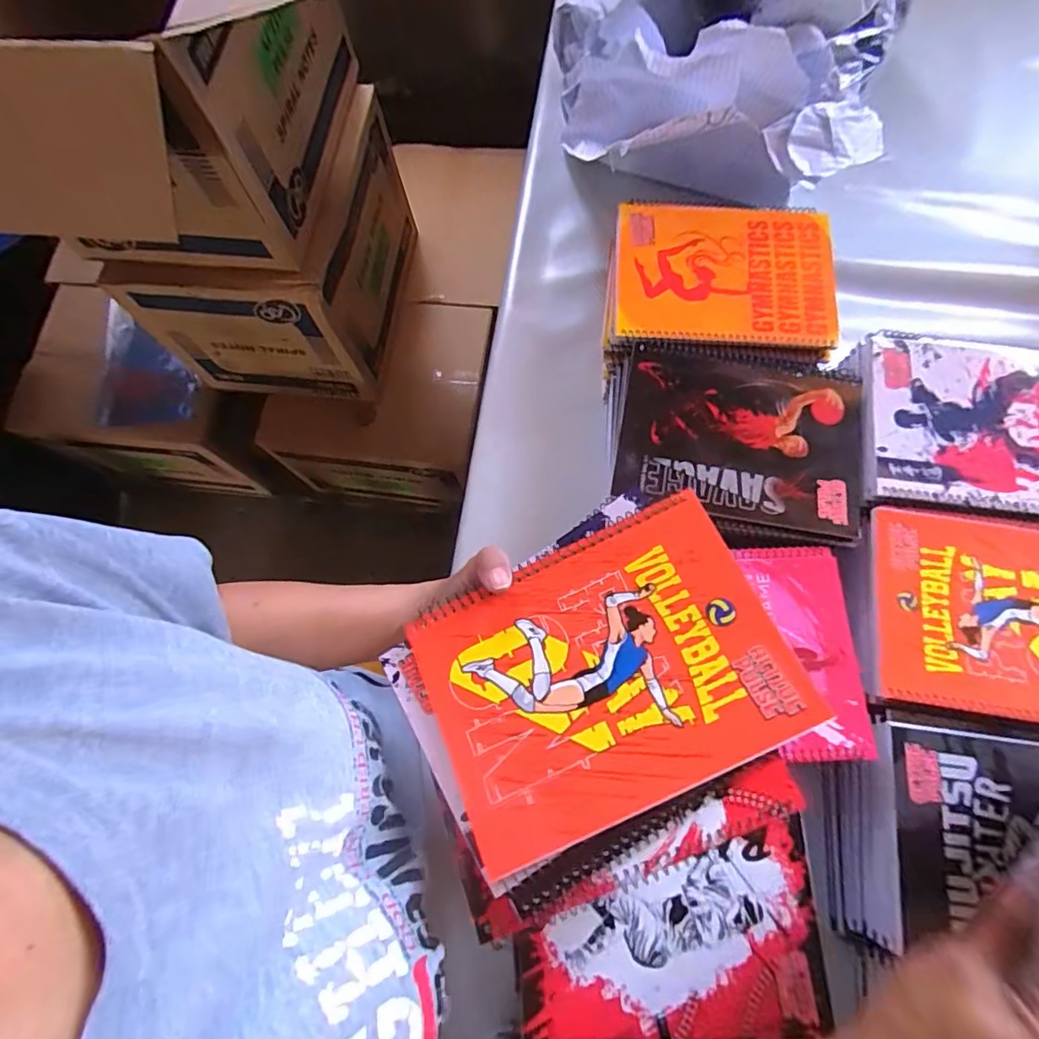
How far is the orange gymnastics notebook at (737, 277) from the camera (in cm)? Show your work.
Edges: (609, 273), (835, 280)
Actual size: about 21.2 cm
Apparent size = sqrt((835 - 609)^2 + (280 - 273)^2) = 226 px
Focal length: about 560 px
Distance from the camera = focal length * actual size / apparent size = 560 * 21.2 / 226 = 52.5 cm
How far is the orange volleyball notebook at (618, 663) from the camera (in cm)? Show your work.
Edges: (447, 756), (762, 605)
Actual size: about 20.2 cm
Apparent size = sqrt((762 - 447)^2 + (756 - 605)^2) = 349 px
Distance from the camera = focal length * actual size / apparent size = 560 * 20.2 / 349 = 32.4 cm
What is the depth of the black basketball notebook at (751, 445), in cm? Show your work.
Edges: (611, 423), (862, 464)
Actual size: about 21.7 cm
Apparent size = sqrt((862 - 611)^2 + (464 - 423)^2) = 254 px
Distance from the camera = focal length * actual size / apparent size = 560 * 21.7 / 254 = 47.8 cm
